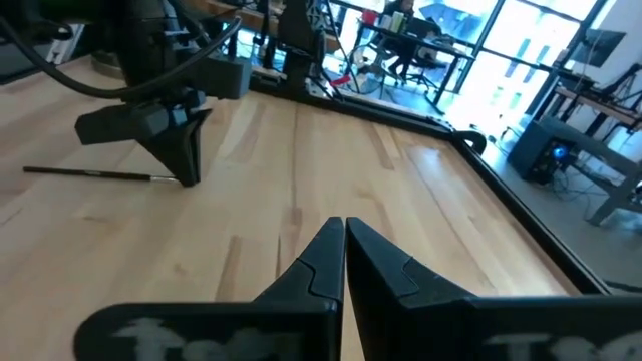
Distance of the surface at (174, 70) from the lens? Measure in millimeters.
264 mm, roughly.
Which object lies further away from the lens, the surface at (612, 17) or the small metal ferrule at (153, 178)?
Farther: the surface at (612, 17)
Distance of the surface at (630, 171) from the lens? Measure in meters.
About 2.554 m.
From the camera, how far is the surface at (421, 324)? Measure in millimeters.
51 mm or so.
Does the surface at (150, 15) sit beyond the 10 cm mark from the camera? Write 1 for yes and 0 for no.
1
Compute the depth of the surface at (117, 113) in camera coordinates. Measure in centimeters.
Maybe 24.0 cm.
